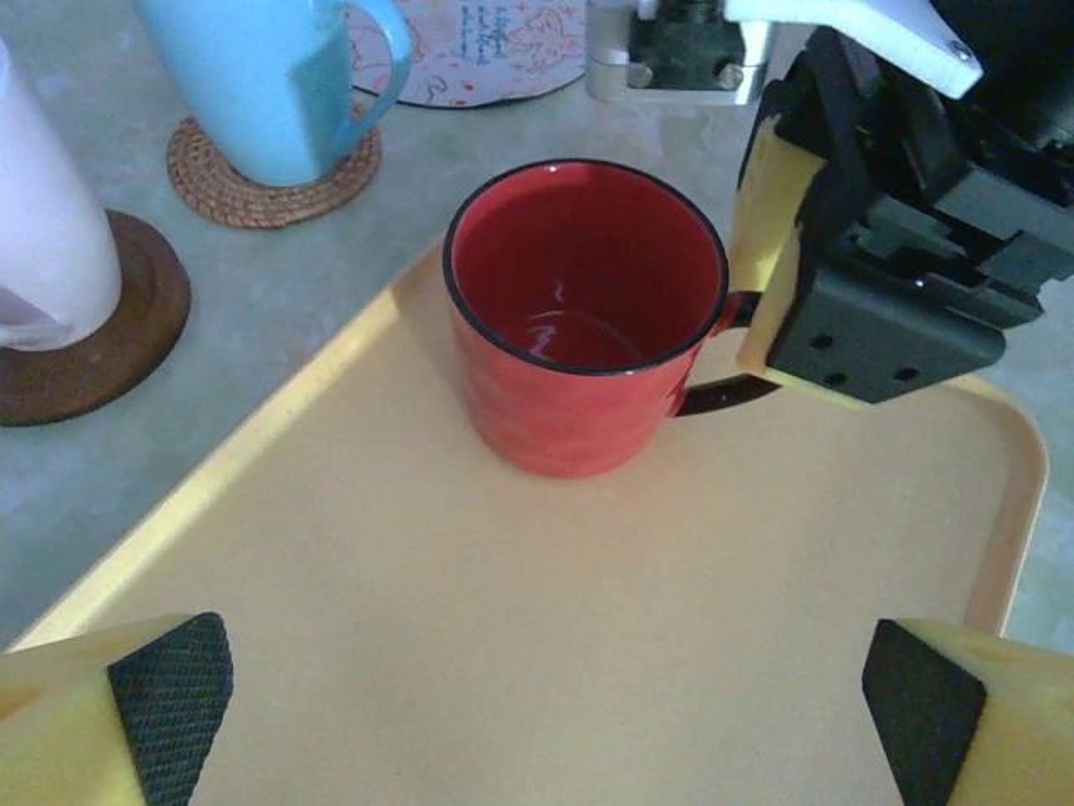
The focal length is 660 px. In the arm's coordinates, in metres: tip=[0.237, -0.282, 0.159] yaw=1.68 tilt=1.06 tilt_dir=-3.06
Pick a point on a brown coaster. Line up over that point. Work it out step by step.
Brown coaster: at (54, 385)
Going straight down, the gripper lands at: (525, 718)
Error right in the picture ~ -0.191 m
Error up in the picture ~ 0.114 m
Picture right, in the arm's axes = (cos(yaw), sin(yaw)) = (cos(1.68), sin(1.68)) = (-0.109, 0.994)
Picture up, in the arm's axes = (-sin(yaw), cos(yaw)) = (-0.994, -0.109)
Move = error right * picture right + error up * picture up = -0.191 * (-0.109, 0.994) + 0.114 * (-0.994, -0.109) = (-0.092, -0.202) m
Goal = tip + move = (0.237, -0.282) + (-0.092, -0.202) = (0.145, -0.484) m
Length of the move = sqrt((-0.092)**2 + (-0.202)**2) = 0.222 m
Lined up before the move (within 0.02 m)? 0.222 >= 0.02, so no
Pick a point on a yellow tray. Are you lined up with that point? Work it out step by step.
Yellow tray: at (467, 630)
Going straight down, the gripper lands at: (525, 718)
Error right in the picture ~ -0.021 m
Error up in the picture ~ 0.026 m
Picture right, in the arm's axes = (cos(yaw), sin(yaw)) = (cos(1.68), sin(1.68)) = (-0.109, 0.994)
Picture up, in the arm's axes = (-sin(yaw), cos(yaw)) = (-0.994, -0.109)
Move = error right * picture right + error up * picture up = -0.021 * (-0.109, 0.994) + 0.026 * (-0.994, -0.109) = (-0.024, -0.024) m
Goal = tip + move = (0.237, -0.282) + (-0.024, -0.024) = (0.213, -0.306) m
Length of the move = sqrt((-0.024)**2 + (-0.024)**2) = 0.034 m
Lined up (within 0.02 m)? 0.034 >= 0.02, so no
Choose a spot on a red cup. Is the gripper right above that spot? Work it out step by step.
Red cup: at (588, 269)
Going straight down, the gripper lands at: (525, 718)
Error right in the picture ~ 0.020 m
Error up in the picture ~ 0.159 m
Picture right, in the arm's axes = (cos(yaw), sin(yaw)) = (cos(1.68), sin(1.68)) = (-0.109, 0.994)
Picture up, in the arm's axes = (-sin(yaw), cos(yaw)) = (-0.994, -0.109)
Move = error right * picture right + error up * picture up = 0.020 * (-0.109, 0.994) + 0.159 * (-0.994, -0.109) = (-0.160, 0.003) m
Goal = tip + move = (0.237, -0.282) + (-0.160, 0.003) = (0.077, -0.279) m
Length of the move = sqrt((-0.160)**2 + 0.003**2) = 0.160 m
Lined up (within 0.02 m)? 0.160 >= 0.02, so no
